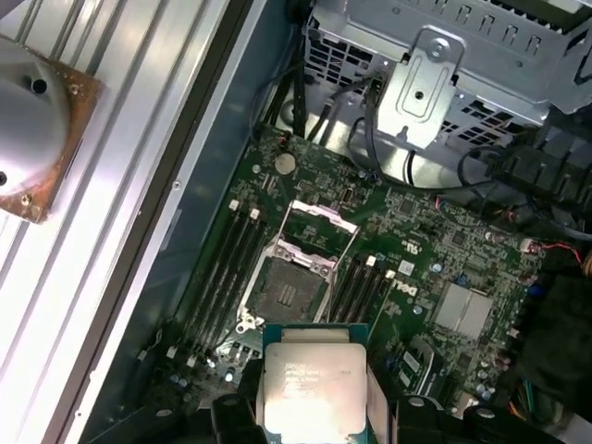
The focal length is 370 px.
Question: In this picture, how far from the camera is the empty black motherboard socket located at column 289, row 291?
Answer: 349 millimeters

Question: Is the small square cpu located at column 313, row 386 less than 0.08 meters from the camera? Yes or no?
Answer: no

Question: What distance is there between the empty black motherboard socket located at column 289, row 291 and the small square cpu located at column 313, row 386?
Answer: 199 millimeters

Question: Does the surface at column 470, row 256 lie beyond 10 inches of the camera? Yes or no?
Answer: yes

